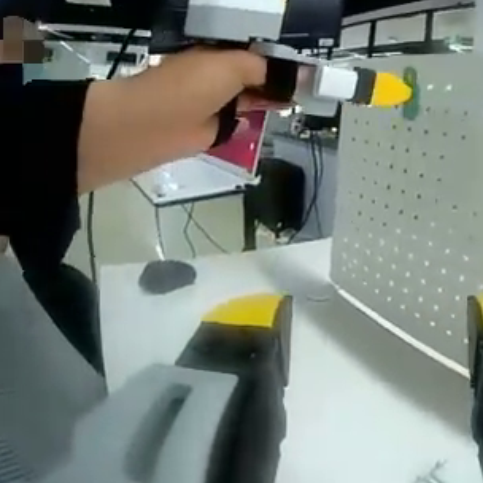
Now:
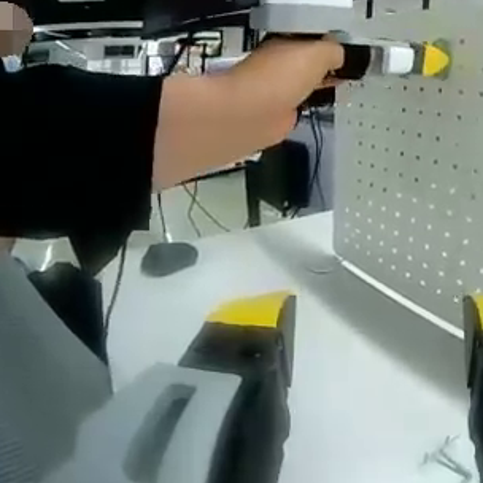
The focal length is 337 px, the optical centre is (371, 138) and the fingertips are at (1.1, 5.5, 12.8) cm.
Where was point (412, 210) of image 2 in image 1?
[410, 246]
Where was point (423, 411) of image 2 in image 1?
[414, 437]
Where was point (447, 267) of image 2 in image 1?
[442, 302]
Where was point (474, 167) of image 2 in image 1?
[473, 209]
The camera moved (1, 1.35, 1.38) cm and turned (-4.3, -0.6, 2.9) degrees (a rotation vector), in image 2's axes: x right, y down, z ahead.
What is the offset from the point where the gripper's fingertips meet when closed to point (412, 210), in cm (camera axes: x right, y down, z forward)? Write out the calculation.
Match in image 1: (410, 246)
Lens distortion: small
Corrected for the turn = (410, 246) rotated by (4.3, 0.6, -2.9) degrees = (417, 217)
Parallax in y = 217 - 210 = 7 px, too small to triangulate
Depth by eye ≈ 39.2 cm
Right of the camera ≈ 4.8 cm
Down from the camera ≈ 8.6 cm
From the fingertips = (right, down, depth) - fingertips = (4.8, 8.6, 39.2) - (1.1, 5.5, 12.8) = (3.7, 3.1, 26.4) cm
Would closing now pinch that exact spot? no
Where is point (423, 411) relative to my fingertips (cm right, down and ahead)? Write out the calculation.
Match in image 1: (414, 437)
Lens distortion: too large to triangulate
Depth by eye ≈ 23.4 cm
Right of the camera ≈ 4.8 cm
Down from the camera ≈ 25.4 cm
From the fingertips = (right, down, depth) - fingertips = (4.8, 25.4, 23.4) - (1.1, 5.5, 12.8) = (3.7, 19.9, 10.6) cm
Would closing now pinch that exact spot? no
